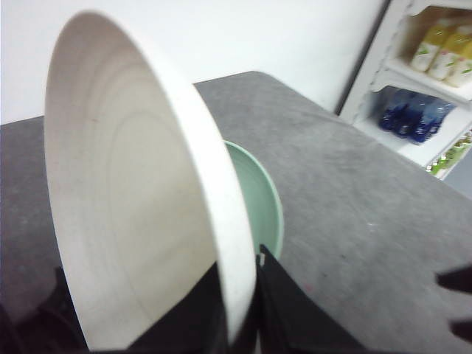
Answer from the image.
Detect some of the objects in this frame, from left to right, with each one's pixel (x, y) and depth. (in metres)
- light green plate: [262, 202]; 0.358 m
- blue bottle: [397, 104]; 1.486 m
- white shelf: [397, 72]; 1.318 m
- blue bottle: [434, 114]; 1.430 m
- yellow juice bottle: [437, 35]; 1.229 m
- yellow juice bottle: [444, 61]; 1.233 m

